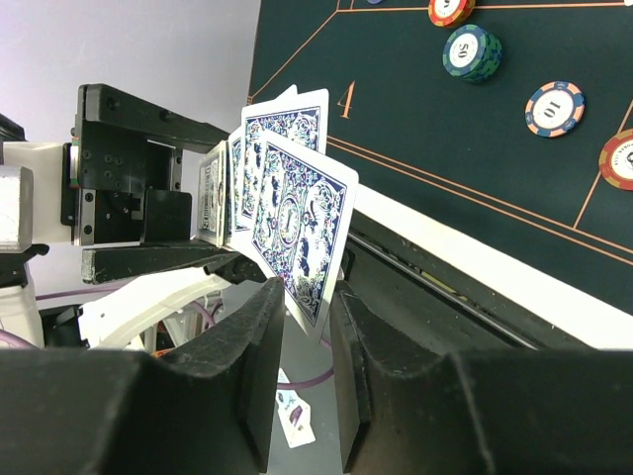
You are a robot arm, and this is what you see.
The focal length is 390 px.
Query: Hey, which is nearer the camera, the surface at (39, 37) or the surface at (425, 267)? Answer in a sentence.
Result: Looking at the surface at (39, 37) and the surface at (425, 267), the camera sits closer to the surface at (425, 267).
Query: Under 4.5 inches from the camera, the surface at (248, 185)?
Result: No
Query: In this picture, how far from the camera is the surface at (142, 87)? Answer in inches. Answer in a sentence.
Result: The camera is separated from the surface at (142, 87) by 24.6 inches.
